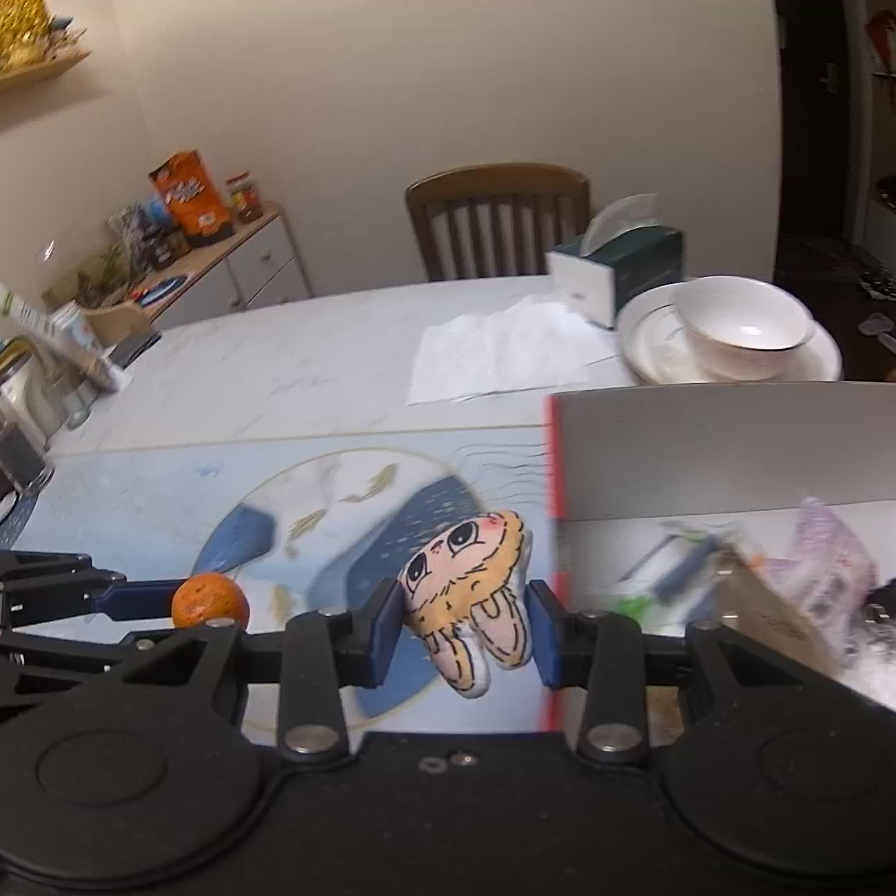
To fit around the small plush doll near (469, 592), the fingers should spread 1.3 inches.
When the red box near (739, 442) and the small plush doll near (469, 592) are compared by distance to the camera, the closer is the small plush doll.
